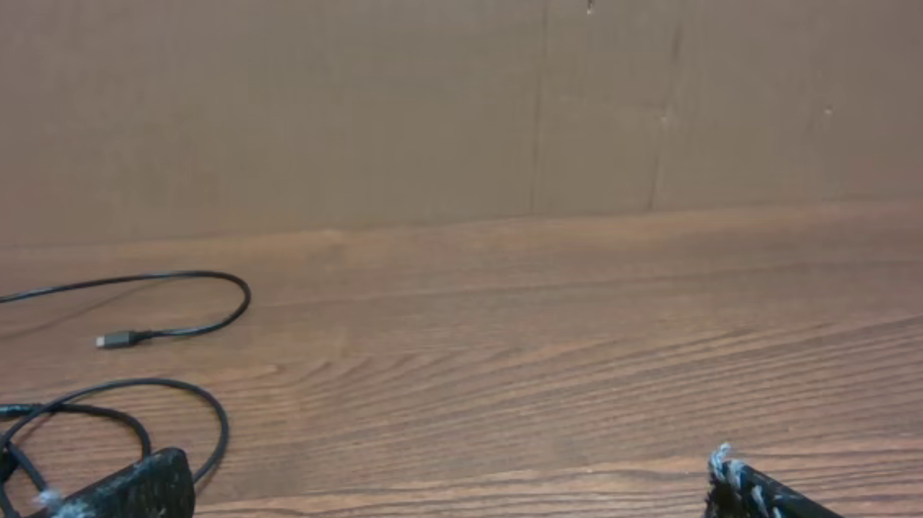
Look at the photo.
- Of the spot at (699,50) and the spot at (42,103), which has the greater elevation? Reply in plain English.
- It's the spot at (699,50).
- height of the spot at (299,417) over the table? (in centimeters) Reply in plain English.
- It's 0.0 cm up.
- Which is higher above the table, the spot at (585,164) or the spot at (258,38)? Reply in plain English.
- It's the spot at (258,38).
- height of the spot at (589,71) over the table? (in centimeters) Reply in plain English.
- It's 15.8 cm up.
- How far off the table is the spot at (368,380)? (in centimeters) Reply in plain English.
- It's 0.0 cm up.
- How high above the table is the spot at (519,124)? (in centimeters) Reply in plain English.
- It's 10.7 cm up.
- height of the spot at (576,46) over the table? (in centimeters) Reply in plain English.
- It's 18.2 cm up.
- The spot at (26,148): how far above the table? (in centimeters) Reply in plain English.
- It's 10.8 cm up.
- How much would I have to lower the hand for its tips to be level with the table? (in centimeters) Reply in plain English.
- I'd estimate 16.4 cm.
